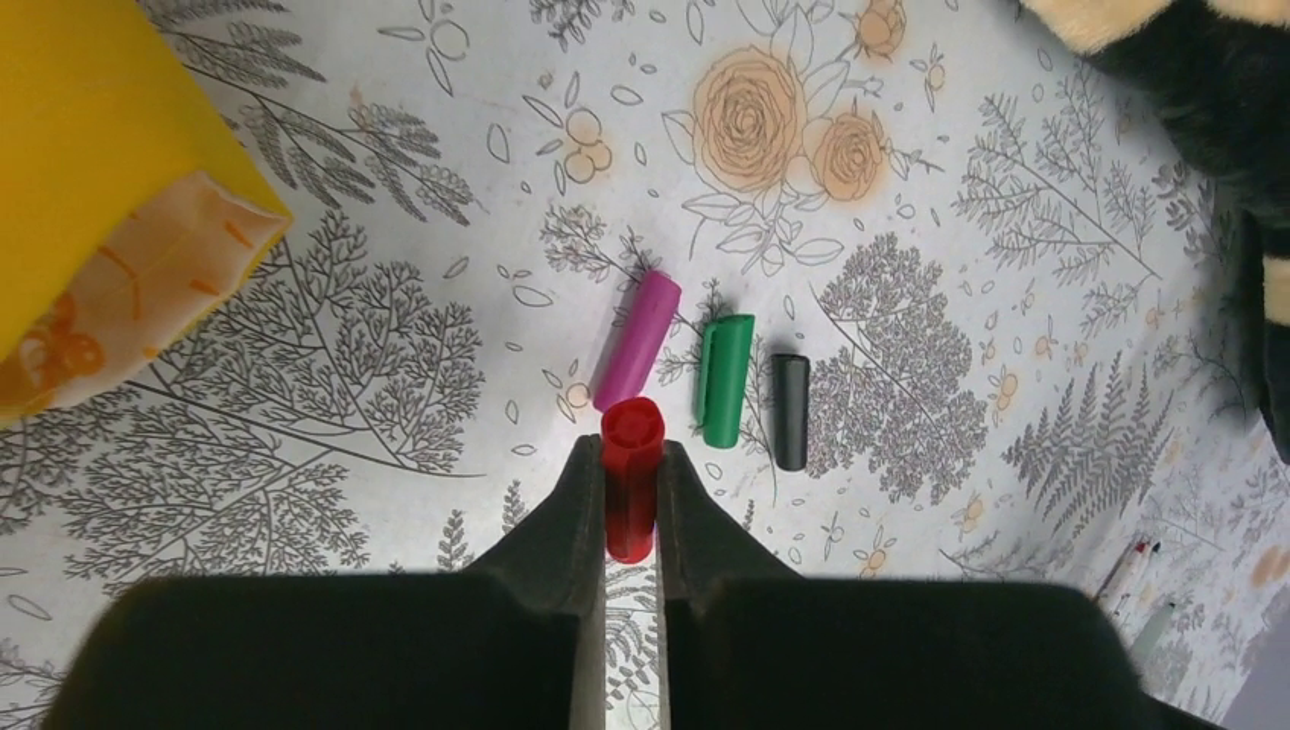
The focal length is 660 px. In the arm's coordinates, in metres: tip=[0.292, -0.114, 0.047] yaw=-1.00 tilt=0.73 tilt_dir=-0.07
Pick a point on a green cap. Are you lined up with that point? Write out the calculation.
Green cap: pixel (727, 333)
Spot straight below the gripper: (568, 398)
Offset right in the picture ≈ 0.047 m
Offset up in the picture ≈ 0.015 m
Picture right, in the arm's axes = (cos(yaw), sin(yaw)) = (cos(-1.00), sin(-1.00)) = (0.540, -0.841)
Picture up, in the arm's axes = (-sin(yaw), cos(yaw)) = (0.841, 0.540)
Move = offset right × picture right + offset up × picture up = 0.047 × (0.540, -0.841) + 0.015 × (0.841, 0.540) = (0.038, -0.031) m
Goal = tip + move = (0.292, -0.114) + (0.038, -0.031) = (0.330, -0.145) m
Length of the move = √(0.038² + (-0.031)²) = 0.049 m
Lined up (within 0.02 m)? 0.049 ≥ 0.02, so no
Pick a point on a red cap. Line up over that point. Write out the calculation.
Red cap: pixel (633, 418)
Spot straight below the gripper: (568, 398)
Offset right in the picture ≈ -0.010 m (as if seen from straight overhead; perspective puts the point's pixel right of the landing spot)
Offset up in the picture ≈ 0.017 m (as if seen from straight overhead; perspective puts the point's pixel below the landing spot)
Picture right, in the arm's axes = (cos(yaw), sin(yaw)) = (cos(-1.00), sin(-1.00)) = (0.540, -0.841)
Picture up, in the arm's axes = (-sin(yaw), cos(yaw)) = (0.841, 0.540)
Move = offset right × picture right + offset up × picture up = -0.010 × (0.540, -0.841) + 0.017 × (0.841, 0.540) = (0.009, 0.018) m
Goal = tip + move = (0.292, -0.114) + (0.009, 0.018) = (0.301, -0.096) m
Length of the move = √(0.009² + 0.018²) = 0.02012 m
Lined up to begin with (within 0.02 m)? 0.02012 ≥ 0.02, so no
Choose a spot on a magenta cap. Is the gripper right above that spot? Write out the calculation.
Magenta cap: pixel (656, 303)
Spot straight below the gripper: (568, 398)
Offset right in the picture ≈ 0.022 m
Offset up in the picture ≈ 0.027 m
Picture right, in the arm's axes = (cos(yaw), sin(yaw)) = (cos(-1.00), sin(-1.00)) = (0.540, -0.841)
Picture up, in the arm's axes = (-sin(yaw), cos(yaw)) = (0.841, 0.540)
Move = offset right × picture right + offset up × picture up = 0.022 × (0.540, -0.841) + 0.027 × (0.841, 0.540) = (0.035, -0.004) m
Goal = tip + move = (0.292, -0.114) + (0.035, -0.004) = (0.327, -0.118) m
Length of the move = √(0.035² + (-0.004)²) = 0.035 m
Lined up (within 0.02 m)? 0.035 ≥ 0.02, so no
